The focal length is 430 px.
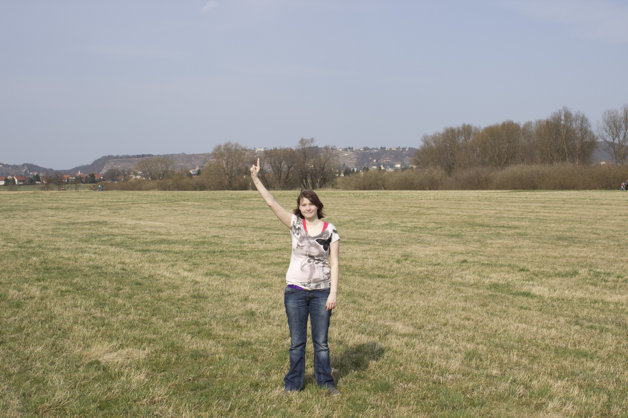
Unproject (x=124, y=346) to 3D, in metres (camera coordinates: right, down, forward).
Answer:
(-2.49, 1.82, 5.67)

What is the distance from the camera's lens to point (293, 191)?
72.8 metres

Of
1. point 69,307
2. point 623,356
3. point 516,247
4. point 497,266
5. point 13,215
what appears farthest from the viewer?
point 13,215

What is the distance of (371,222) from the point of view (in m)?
24.6

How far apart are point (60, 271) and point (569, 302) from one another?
11212 mm

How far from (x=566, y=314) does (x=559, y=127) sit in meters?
75.8

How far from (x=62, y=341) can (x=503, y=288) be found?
8.24 m

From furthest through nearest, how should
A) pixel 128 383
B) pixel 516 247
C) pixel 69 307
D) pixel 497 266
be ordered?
1. pixel 516 247
2. pixel 497 266
3. pixel 69 307
4. pixel 128 383

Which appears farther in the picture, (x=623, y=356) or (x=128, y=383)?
(x=623, y=356)

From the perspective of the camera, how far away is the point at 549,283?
9.80 m

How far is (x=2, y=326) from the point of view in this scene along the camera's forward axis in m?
6.32

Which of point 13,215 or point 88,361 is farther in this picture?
point 13,215

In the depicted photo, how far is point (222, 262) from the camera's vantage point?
480 inches

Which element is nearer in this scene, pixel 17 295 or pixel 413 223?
pixel 17 295

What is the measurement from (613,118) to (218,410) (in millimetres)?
81918

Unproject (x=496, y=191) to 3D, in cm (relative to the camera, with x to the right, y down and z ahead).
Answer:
(2263, -214, 5350)

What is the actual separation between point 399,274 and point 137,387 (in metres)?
7.38

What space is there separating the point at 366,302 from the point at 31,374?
5361mm

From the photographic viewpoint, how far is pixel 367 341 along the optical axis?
6055 millimetres

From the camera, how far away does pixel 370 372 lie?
502 cm

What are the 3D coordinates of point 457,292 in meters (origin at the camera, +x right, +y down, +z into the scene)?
(2.98, 1.74, 8.95)

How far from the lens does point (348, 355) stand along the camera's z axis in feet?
18.2

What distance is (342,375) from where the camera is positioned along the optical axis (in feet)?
16.3
